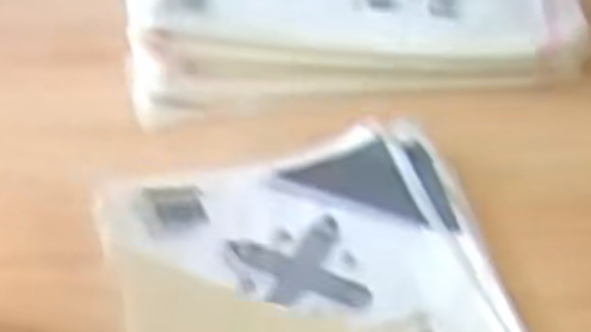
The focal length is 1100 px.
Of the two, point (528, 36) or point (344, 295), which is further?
point (528, 36)

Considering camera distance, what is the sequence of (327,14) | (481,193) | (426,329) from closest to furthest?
(426,329) < (481,193) < (327,14)

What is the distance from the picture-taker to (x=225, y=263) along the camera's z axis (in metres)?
0.69

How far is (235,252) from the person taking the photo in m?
0.69

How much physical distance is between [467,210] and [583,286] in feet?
0.28

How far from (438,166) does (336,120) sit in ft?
0.29

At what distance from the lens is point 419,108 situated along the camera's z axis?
76.2 cm

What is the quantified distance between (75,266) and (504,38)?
0.34 meters

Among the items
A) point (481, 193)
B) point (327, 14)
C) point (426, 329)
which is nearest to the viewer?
point (426, 329)

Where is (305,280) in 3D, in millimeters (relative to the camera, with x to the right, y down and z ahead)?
(6, 70, 681)

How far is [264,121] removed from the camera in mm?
784

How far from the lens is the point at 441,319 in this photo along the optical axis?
2.153ft

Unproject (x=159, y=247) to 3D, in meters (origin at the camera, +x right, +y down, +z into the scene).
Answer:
(-0.085, 0.051, 0.684)

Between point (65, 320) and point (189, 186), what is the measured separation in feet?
0.40

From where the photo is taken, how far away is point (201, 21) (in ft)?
2.63

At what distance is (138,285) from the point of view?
1.761 ft

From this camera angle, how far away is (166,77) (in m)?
0.79

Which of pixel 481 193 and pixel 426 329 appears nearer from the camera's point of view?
pixel 426 329

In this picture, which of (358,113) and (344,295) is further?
(358,113)

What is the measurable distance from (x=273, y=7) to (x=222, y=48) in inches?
2.17

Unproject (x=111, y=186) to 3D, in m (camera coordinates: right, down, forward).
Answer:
(-0.118, 0.013, 0.702)

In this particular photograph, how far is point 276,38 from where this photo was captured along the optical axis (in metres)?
0.80

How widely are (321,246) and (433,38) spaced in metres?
0.19
